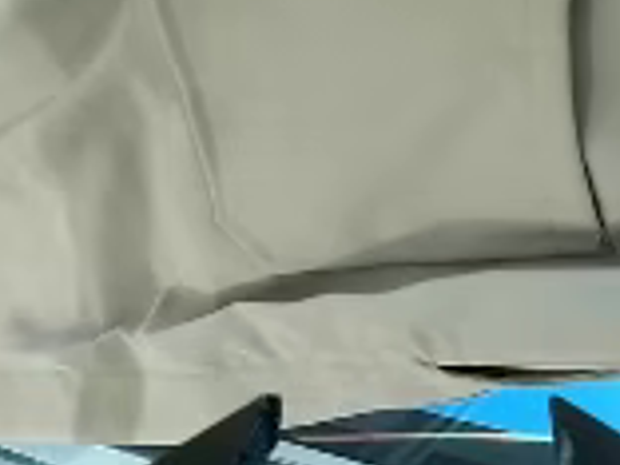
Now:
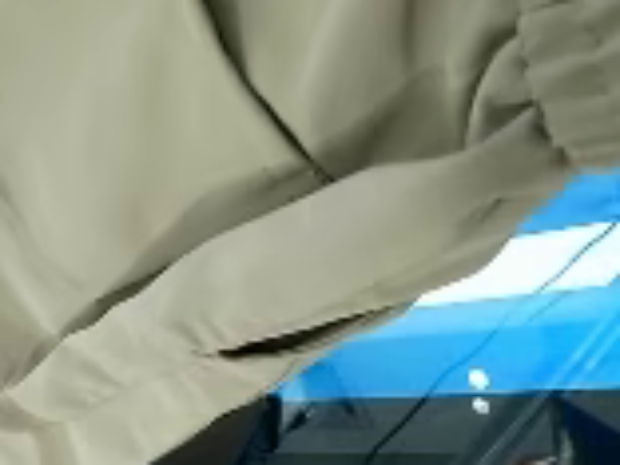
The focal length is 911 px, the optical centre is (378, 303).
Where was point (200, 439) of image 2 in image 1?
on the gripper
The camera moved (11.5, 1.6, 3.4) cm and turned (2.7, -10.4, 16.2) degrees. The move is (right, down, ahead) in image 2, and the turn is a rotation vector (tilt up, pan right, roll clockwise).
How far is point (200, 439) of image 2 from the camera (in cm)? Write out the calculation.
Match in image 1: it moves with the camera, so can't triangulate
Estimated depth ≈ 14.0 cm
